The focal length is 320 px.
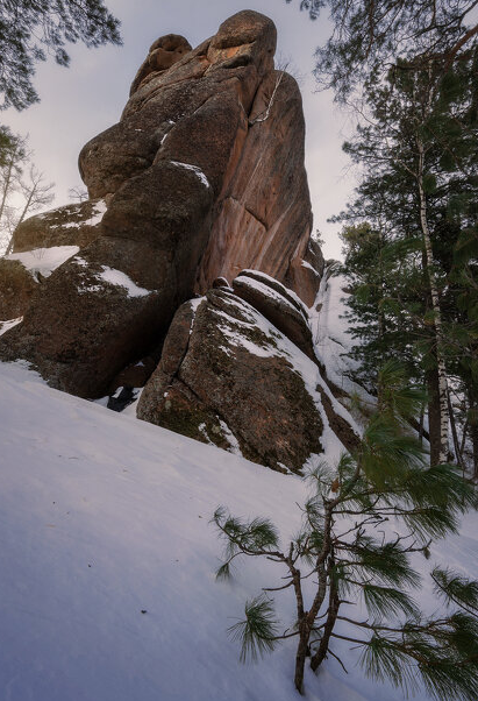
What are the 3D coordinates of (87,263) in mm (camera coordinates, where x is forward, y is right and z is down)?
(7528, -3412, -2054)

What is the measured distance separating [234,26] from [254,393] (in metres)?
16.5

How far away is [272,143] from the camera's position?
12.5 metres

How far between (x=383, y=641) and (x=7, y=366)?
22.9 ft

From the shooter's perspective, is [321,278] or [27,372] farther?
[321,278]

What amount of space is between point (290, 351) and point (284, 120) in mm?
11340

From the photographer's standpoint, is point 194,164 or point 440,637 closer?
point 440,637

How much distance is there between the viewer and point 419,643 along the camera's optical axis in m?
1.33

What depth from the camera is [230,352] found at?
6292 millimetres

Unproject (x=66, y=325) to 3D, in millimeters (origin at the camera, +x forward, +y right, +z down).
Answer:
(6932, -3480, -592)

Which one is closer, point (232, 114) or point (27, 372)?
point (27, 372)

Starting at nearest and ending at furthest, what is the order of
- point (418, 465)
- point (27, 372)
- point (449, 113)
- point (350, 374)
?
point (418, 465) → point (449, 113) → point (27, 372) → point (350, 374)

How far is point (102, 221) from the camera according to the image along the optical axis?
7.94 metres

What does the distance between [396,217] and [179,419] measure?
8.46 meters

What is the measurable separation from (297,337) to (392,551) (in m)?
7.00

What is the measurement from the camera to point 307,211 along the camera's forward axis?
51.9 ft

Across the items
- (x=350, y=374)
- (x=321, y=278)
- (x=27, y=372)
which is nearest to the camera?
(x=27, y=372)

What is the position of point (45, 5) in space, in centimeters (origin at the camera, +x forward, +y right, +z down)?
(562, -355, -639)

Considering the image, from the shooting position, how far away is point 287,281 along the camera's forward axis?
56.9 ft

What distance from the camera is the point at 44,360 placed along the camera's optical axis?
22.0ft

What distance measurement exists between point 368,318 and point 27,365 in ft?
33.2

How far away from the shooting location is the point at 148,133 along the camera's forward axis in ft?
34.3

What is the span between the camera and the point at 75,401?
16.1 feet
